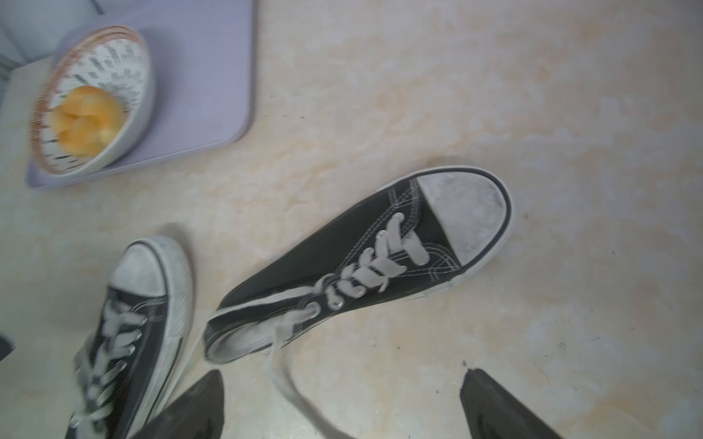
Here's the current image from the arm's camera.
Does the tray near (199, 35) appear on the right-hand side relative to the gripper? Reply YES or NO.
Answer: NO.
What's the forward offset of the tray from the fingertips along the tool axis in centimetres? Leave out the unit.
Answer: 33.4
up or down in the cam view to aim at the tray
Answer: up
